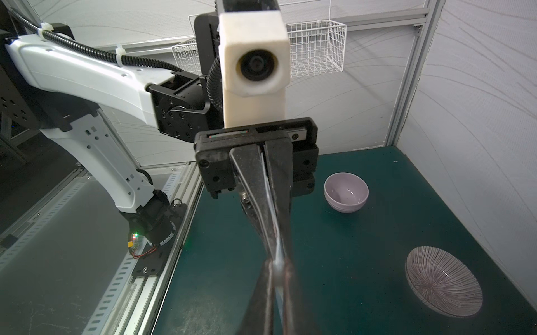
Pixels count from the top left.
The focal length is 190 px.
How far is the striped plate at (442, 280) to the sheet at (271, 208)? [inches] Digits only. 18.7
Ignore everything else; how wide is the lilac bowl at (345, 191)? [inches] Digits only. 4.8
